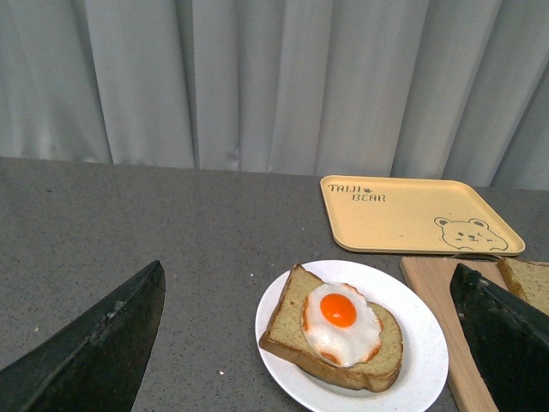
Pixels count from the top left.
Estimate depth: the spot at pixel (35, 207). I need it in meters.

0.578m

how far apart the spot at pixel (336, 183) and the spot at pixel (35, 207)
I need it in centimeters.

55.1cm

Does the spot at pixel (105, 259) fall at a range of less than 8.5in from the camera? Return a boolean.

false

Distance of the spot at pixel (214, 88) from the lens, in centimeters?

62.6cm

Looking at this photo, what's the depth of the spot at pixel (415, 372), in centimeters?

33.8cm

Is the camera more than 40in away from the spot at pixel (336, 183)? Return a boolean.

false

